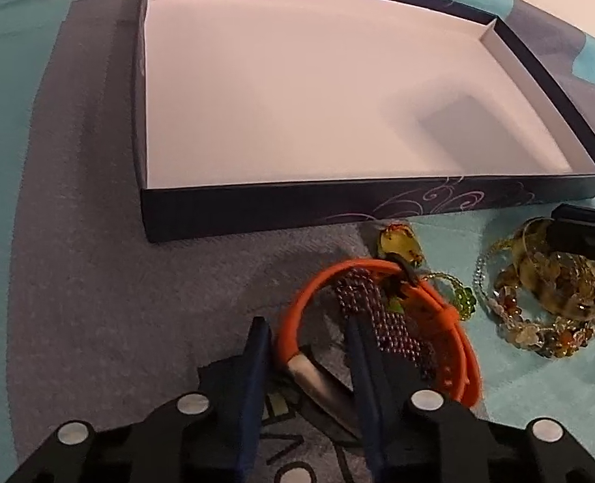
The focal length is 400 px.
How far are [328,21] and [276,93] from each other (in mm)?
97

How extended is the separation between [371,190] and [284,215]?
33 millimetres

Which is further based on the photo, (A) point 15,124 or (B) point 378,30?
(B) point 378,30

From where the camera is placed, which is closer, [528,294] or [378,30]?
[528,294]

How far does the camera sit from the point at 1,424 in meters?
0.092

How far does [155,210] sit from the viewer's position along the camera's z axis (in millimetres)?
120

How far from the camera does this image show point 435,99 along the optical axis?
230 mm

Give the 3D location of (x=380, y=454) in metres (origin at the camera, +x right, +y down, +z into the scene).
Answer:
(0.015, 0.040, 0.066)

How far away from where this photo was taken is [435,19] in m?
0.281

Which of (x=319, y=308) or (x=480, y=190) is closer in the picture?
(x=319, y=308)

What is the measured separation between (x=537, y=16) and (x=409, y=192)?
1.313 ft

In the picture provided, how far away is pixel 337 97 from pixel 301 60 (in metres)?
0.034

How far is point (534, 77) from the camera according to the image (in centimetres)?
26.9

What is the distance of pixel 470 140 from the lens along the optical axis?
21.9cm

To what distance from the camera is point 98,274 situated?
12.8 cm

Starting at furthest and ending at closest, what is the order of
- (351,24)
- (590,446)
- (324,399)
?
(351,24), (590,446), (324,399)

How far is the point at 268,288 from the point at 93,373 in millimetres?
68

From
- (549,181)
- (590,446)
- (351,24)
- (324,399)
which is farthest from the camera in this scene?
(351,24)

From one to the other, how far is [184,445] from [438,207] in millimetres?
147

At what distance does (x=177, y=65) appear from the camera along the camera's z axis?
18.9 cm

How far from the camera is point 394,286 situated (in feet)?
0.454

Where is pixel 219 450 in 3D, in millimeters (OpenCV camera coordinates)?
(-15, 39, 67)

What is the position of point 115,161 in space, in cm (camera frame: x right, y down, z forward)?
(-7.6, -3.3, 15.2)
